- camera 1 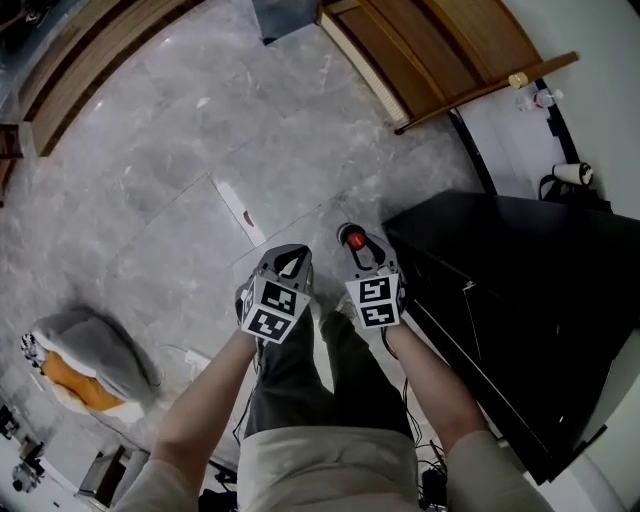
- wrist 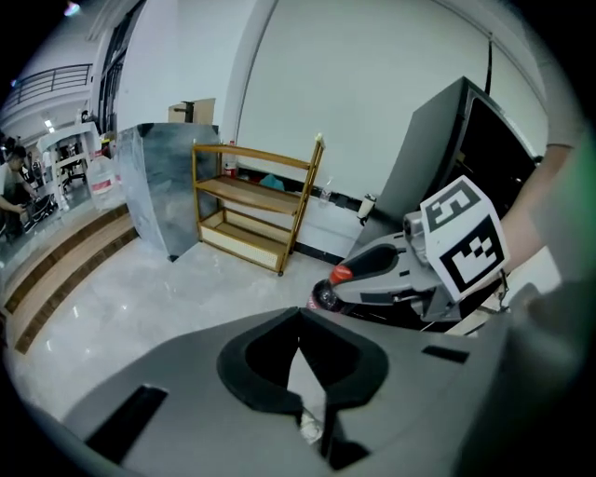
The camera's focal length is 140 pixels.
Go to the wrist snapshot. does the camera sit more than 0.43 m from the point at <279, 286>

Yes

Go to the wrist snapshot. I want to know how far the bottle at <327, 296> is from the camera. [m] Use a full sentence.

The bottle at <327, 296> has a depth from the camera of 0.185 m.

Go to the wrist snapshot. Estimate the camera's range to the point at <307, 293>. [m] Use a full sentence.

The point at <307, 293> appears at a camera distance of 0.856 m.

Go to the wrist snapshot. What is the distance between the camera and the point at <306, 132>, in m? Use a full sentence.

The picture puts the point at <306, 132> at a depth of 0.839 m.

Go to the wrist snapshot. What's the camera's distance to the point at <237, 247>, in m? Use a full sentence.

The point at <237, 247> is at a depth of 0.873 m.

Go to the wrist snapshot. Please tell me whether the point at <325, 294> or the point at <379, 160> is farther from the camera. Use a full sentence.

Comparing the point at <325, 294> with the point at <379, 160>, the object at greater depth is the point at <379, 160>.

